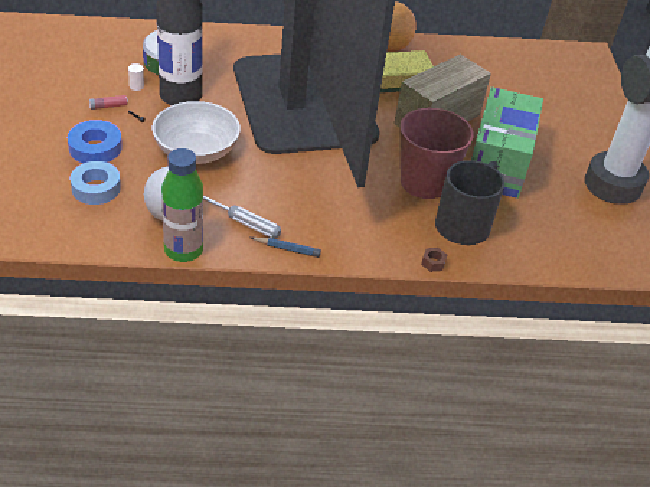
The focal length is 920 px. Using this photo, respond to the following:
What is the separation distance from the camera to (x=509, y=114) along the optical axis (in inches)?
46.52

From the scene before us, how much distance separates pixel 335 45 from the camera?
1081 mm

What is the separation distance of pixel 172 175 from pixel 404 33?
1.736 ft

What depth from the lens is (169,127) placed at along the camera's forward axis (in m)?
1.194

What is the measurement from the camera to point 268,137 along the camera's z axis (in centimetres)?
120.6

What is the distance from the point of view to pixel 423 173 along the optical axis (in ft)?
3.698

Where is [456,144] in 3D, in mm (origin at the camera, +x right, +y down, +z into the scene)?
(164, -124, 1163)

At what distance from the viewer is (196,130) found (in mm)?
1210

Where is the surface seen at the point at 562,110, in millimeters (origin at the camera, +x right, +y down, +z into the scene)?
(336, -189, 1327)

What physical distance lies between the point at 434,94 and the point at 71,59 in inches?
20.72

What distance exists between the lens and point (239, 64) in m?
1.322

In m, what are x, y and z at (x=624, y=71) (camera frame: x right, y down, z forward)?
(0.350, -0.202, 1.102)

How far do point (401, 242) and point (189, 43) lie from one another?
0.383 meters

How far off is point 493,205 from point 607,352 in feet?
1.255

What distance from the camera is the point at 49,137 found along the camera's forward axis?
1181mm

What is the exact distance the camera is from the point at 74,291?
1933 mm
